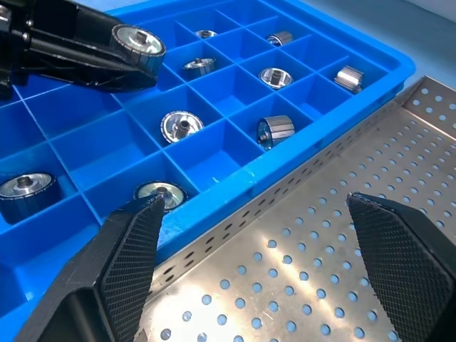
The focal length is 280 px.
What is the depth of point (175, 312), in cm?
18.0
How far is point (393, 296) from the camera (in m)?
0.076
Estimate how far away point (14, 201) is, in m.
0.166
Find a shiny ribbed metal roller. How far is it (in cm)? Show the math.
Pixel: (144, 49)
Edges: (112, 35), (163, 59)
Size in pixels = √((163 − 112)² + (59 − 35)²) = 56 px
Real size ≈ 3.2 cm
Distance = focal length × real size ÷ size in pixels = 280 × 3.2 ÷ 56 = 16.0 cm
